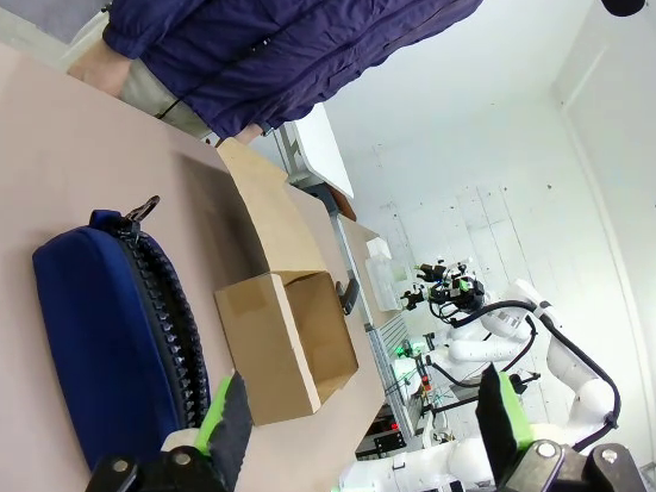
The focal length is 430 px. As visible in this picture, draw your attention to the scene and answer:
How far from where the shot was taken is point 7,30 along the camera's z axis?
42.22 inches

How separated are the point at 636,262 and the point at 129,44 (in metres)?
3.56

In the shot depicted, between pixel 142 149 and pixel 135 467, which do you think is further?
pixel 142 149

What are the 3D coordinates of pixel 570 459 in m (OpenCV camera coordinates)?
(0.063, 0.055, 0.090)

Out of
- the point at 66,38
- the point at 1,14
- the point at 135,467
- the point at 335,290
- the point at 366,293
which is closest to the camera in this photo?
the point at 135,467

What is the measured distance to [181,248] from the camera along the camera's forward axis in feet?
1.68

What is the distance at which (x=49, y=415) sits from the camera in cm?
25.9

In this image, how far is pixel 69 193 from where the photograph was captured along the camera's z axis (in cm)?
35.7

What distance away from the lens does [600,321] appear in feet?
10.20

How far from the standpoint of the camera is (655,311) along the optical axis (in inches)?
103.49

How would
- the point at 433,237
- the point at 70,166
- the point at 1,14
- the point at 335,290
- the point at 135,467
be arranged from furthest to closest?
the point at 433,237 > the point at 1,14 > the point at 335,290 > the point at 70,166 > the point at 135,467

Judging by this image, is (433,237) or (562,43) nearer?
(562,43)

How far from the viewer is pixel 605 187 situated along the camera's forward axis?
2977 mm

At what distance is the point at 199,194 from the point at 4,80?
330 mm

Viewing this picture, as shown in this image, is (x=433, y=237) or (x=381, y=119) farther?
(x=433, y=237)

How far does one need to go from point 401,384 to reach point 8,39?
221.6 centimetres

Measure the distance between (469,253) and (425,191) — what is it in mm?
638

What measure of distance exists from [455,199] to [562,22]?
67.41 inches

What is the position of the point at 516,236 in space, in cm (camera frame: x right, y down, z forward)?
(155.5, -8.1, 334.8)

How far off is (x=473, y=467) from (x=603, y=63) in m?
2.66

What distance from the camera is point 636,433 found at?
115.16 inches

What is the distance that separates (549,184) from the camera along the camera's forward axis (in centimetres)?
328.7

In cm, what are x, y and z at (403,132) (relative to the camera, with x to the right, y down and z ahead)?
(61.2, -92.8, 342.4)
